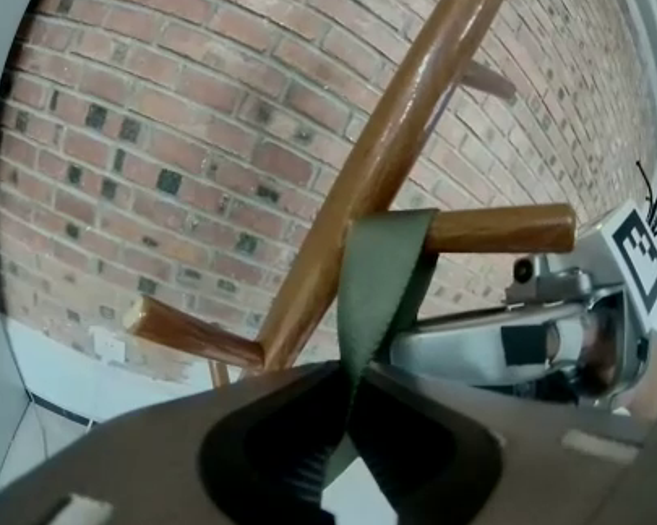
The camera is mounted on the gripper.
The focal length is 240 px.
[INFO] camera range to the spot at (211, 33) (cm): 28.5
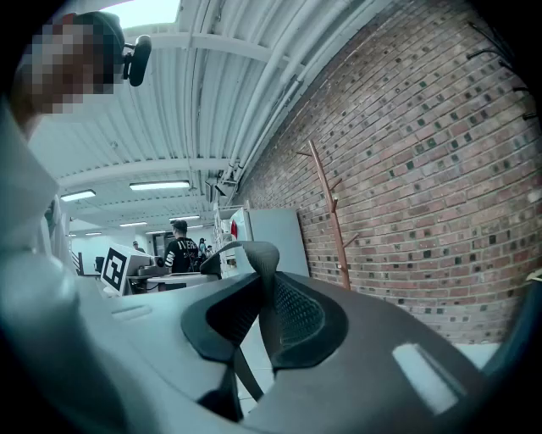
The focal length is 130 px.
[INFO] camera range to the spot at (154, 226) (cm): 393.4
